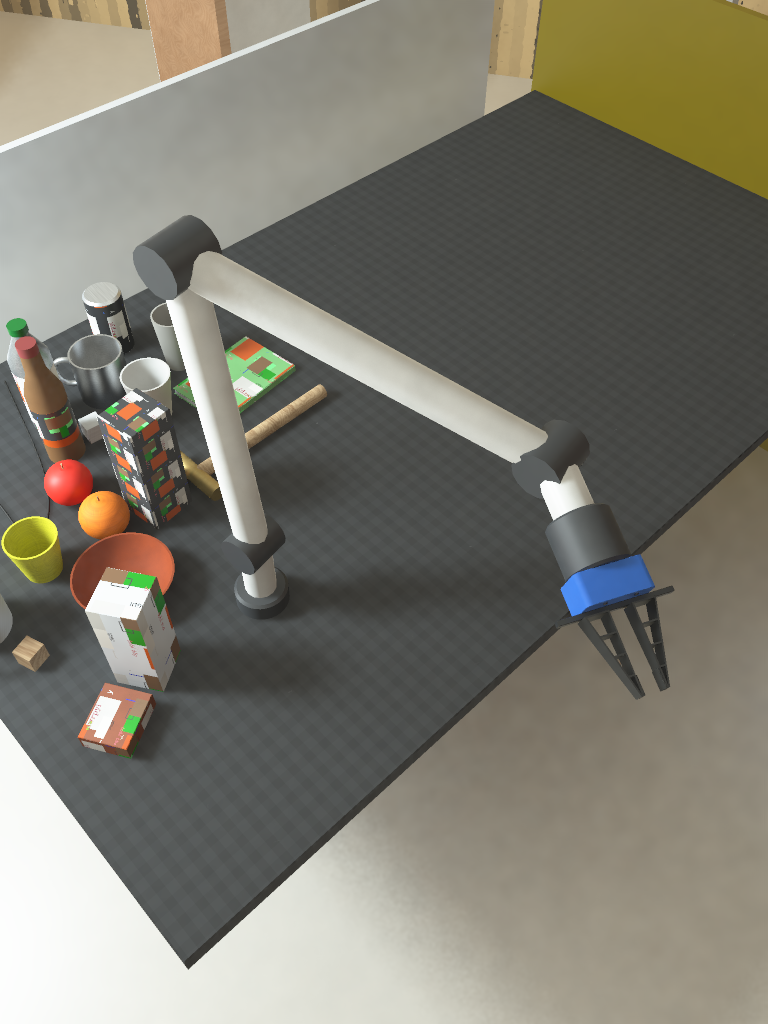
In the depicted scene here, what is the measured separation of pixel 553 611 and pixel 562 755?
0.63 m

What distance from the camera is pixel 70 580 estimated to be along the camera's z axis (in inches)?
51.41

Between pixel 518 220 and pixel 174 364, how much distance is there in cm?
80.4

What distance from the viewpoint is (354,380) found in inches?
64.09

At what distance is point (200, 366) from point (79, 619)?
0.51m

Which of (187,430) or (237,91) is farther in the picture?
(237,91)

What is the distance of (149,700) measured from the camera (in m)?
1.20

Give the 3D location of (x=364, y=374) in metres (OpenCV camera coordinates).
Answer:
(-0.020, -0.139, 0.928)

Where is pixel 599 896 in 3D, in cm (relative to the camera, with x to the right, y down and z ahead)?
(39.2, 70.0, 167.6)

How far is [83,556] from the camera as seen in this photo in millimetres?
1334

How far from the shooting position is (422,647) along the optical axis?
1.29 metres

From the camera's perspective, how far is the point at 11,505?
1445 millimetres

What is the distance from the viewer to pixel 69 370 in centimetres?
164.1

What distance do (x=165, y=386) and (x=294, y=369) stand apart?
24.6cm

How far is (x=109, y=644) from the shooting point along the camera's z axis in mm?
1167

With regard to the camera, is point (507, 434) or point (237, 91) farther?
point (237, 91)

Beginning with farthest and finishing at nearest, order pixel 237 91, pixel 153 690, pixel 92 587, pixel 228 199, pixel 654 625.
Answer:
pixel 228 199 → pixel 237 91 → pixel 92 587 → pixel 153 690 → pixel 654 625
